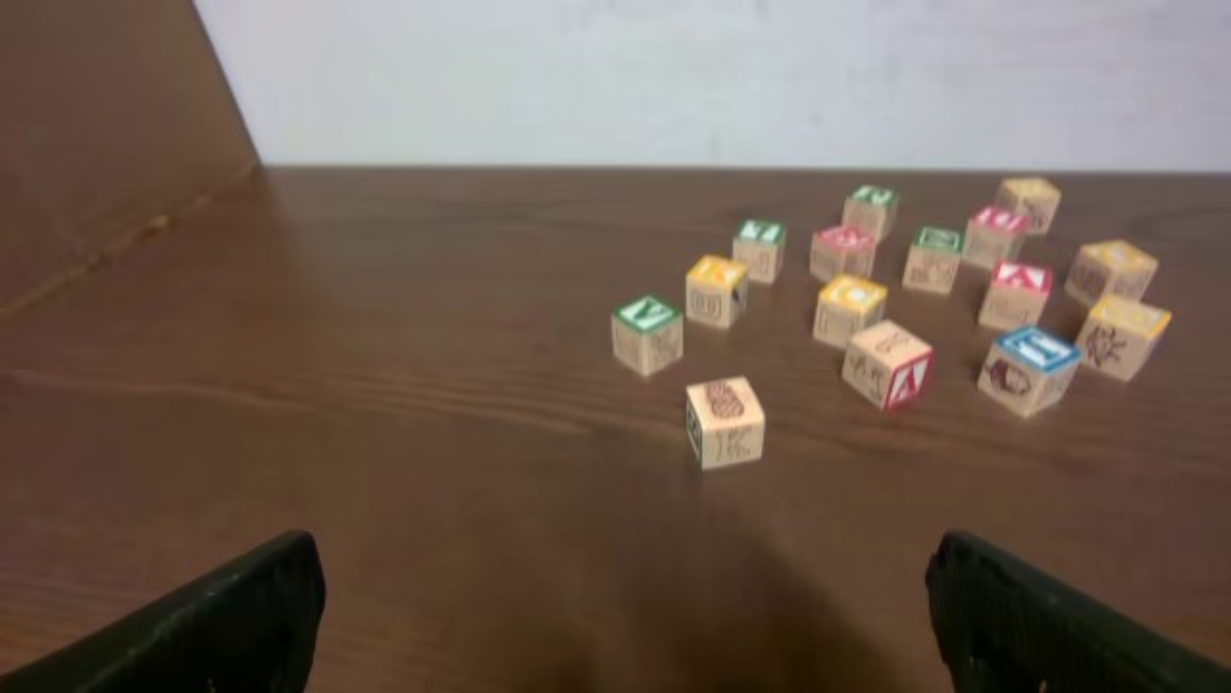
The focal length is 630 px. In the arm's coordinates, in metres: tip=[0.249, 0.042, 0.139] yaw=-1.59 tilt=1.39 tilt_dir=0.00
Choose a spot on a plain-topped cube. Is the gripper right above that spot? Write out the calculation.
Plain-topped cube: at (724, 416)
Where the gripper would land: below the image
Gap right in the image ≈ 0.042 m
Gap up in the image ≈ 0.156 m
Image right, in the arm's axes = (cos(yaw), sin(yaw)) = (cos(-1.59), sin(-1.59)) = (-0.019, -1.000)
Image up, in the arm's axes = (-sin(yaw), cos(yaw)) = (1.000, -0.019)
Move = gap right · image right + gap up · image up = 0.042 · (-0.019, -1.000) + 0.156 · (1.000, -0.019) = (0.155, -0.045) m
New position = tip + move = (0.249, 0.042) + (0.155, -0.045) = (0.404, -0.003) m
Length of the move = √(0.155² + (-0.045)²) = 0.161 m
Lined up (within 0.02 m)? 0.161 ≥ 0.02, so no
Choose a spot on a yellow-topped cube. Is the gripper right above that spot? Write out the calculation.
Yellow-topped cube: at (716, 282)
Where the gripper would land: below the image
Gap right in the image ≈ 0.052 m
Gap up in the image ≈ 0.270 m
Image right, in the arm's axes = (cos(yaw), sin(yaw)) = (cos(-1.59), sin(-1.59)) = (-0.019, -1.000)
Image up, in the arm's axes = (-sin(yaw), cos(yaw)) = (1.000, -0.019)
Move = gap right · image right + gap up · image up = 0.052 · (-0.019, -1.000) + 0.270 · (1.000, -0.019) = (0.269, -0.057) m
New position = tip + move = (0.249, 0.042) + (0.269, -0.057) = (0.518, -0.015) m
Length of the move = √(0.269² + (-0.057)²) = 0.275 m
Lined up (within 0.02 m)? 0.275 ≥ 0.02, so no
